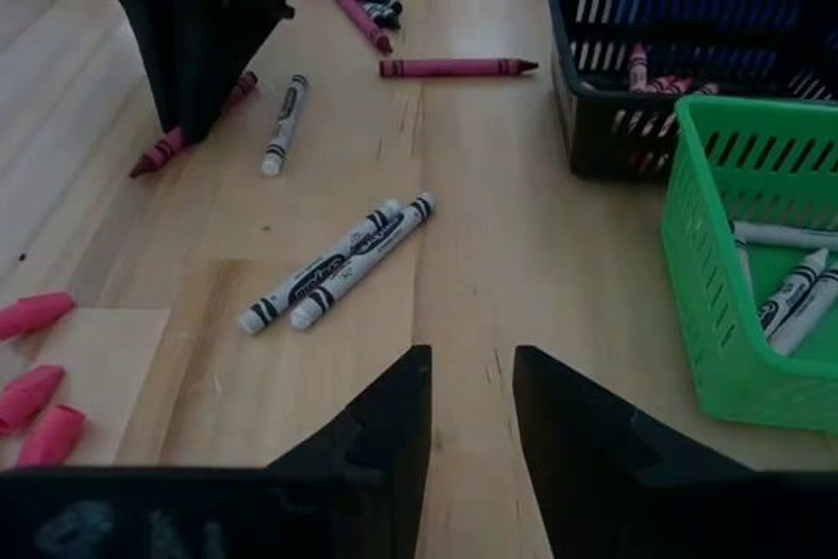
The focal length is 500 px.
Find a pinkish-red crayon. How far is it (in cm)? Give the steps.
Location: (433, 67)
Endpoints: (380, 68), (533, 68)
Size in pixels = 533 - 380 = 153 px
Real size: about 8.8 cm
Distance = focal length * real size / size in pixels = 500 * 8.8 / 153 = 28.8 cm
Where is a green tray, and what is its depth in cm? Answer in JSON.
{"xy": [792, 163], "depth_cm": 19.2}
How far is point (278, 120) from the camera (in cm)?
26.4
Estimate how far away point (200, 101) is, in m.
0.238
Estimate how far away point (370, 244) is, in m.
0.204
